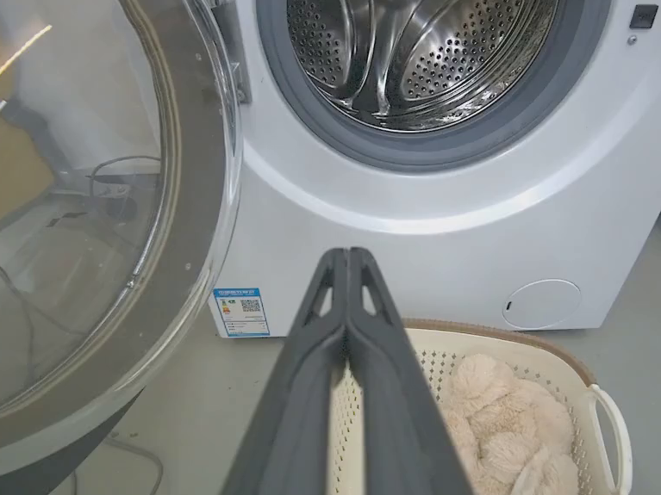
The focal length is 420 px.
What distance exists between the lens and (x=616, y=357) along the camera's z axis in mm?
637

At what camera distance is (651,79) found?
1.336 ft

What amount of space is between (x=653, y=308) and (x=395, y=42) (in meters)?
0.663

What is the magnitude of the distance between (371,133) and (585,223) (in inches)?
11.62

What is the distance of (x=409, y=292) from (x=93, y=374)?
0.417m

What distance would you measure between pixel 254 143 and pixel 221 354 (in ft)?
1.245

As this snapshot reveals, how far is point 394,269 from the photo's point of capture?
576mm

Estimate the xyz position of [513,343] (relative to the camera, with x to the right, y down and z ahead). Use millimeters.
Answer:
(221, 118, 502)

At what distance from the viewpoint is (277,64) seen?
433mm

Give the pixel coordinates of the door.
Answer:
(23, 221)

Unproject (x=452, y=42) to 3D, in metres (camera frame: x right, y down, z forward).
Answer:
(0.199, -0.339, 0.672)

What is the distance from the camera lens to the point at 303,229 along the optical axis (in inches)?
21.23

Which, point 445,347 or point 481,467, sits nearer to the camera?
point 481,467

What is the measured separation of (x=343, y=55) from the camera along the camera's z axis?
2.520 ft

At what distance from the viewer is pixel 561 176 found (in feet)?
1.586

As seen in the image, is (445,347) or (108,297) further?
(445,347)

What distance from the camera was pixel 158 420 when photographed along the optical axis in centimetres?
62.8

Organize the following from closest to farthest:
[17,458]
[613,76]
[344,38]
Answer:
[17,458] → [613,76] → [344,38]
